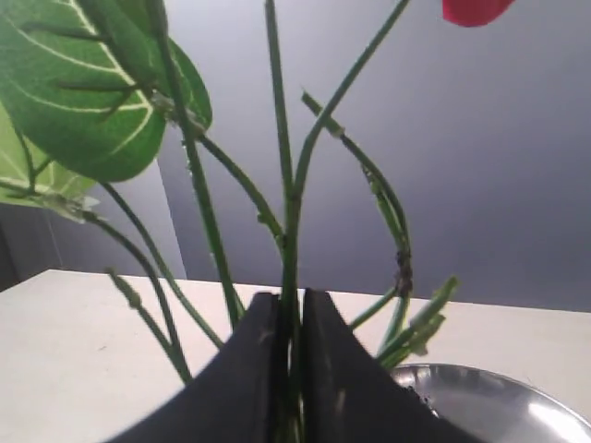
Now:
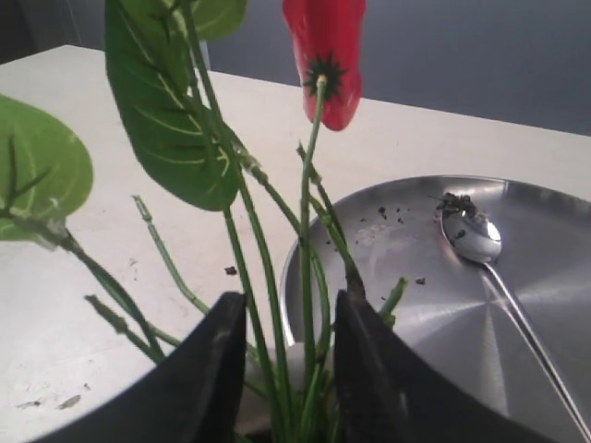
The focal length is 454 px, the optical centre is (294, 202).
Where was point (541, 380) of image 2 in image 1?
out of view
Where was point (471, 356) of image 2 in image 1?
out of view
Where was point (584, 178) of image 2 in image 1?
[512, 356]
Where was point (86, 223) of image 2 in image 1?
out of view
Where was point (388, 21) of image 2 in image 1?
[338, 216]
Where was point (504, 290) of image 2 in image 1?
out of view
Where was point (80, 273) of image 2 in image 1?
out of view
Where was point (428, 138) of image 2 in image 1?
[382, 330]
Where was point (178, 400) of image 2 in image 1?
on the gripper
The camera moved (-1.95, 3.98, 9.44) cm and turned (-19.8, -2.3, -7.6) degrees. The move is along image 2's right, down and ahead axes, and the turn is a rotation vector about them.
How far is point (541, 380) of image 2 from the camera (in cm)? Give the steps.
Match in image 1: out of view, so can't triangulate
Estimated depth ≈ 24.2 cm
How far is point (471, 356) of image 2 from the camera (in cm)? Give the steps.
Match in image 1: out of view, so can't triangulate
Estimated depth ≈ 25.6 cm
